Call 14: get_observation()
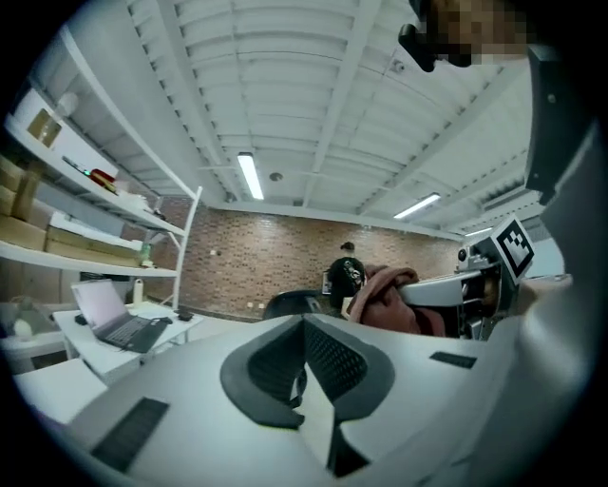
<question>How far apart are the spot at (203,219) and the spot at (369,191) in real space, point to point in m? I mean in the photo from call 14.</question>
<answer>Approx. 4.68 meters.</answer>
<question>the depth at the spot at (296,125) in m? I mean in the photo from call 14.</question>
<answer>Approx. 1.88 meters.</answer>
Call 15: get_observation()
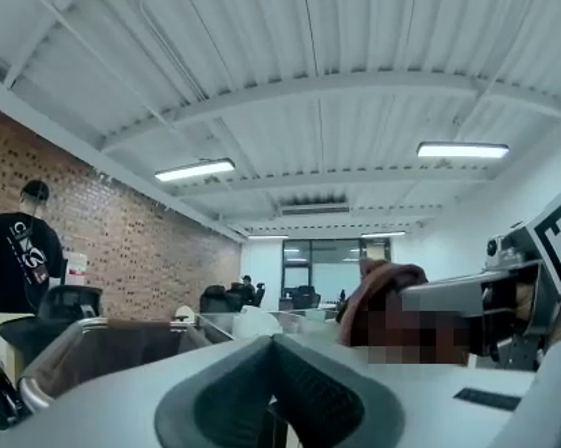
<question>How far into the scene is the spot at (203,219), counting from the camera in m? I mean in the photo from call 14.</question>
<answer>Approx. 3.62 meters.</answer>
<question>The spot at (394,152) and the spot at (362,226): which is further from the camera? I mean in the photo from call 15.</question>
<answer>The spot at (362,226).</answer>
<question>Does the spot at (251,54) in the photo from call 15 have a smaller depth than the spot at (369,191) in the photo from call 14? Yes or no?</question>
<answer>Yes.</answer>
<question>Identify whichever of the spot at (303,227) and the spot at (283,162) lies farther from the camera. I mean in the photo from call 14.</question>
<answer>The spot at (303,227).</answer>
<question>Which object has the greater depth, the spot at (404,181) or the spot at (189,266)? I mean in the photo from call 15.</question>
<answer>The spot at (189,266).</answer>
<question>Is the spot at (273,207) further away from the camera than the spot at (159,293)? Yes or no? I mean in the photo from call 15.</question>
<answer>Yes.</answer>
